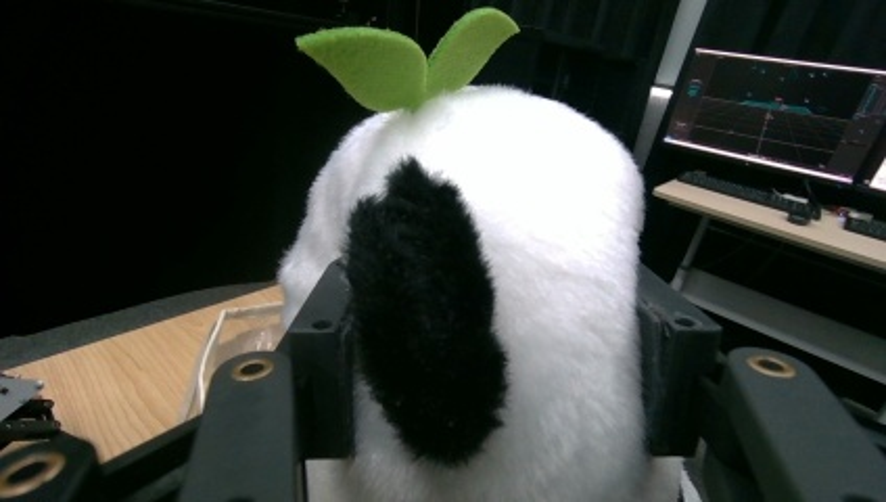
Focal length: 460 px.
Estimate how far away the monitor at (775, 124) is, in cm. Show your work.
Actual span ≈ 34.9 cm
Endpoints: (770, 168), (783, 58)
Apparent span = √((783 − 770)² + (168 − 58)²) = 111 px
Distance from the camera = focal length × actual span / apparent span = 460 × 34.9 / 111 = 144.6 cm
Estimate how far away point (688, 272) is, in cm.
178.2
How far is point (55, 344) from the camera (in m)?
1.364
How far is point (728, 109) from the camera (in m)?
1.569
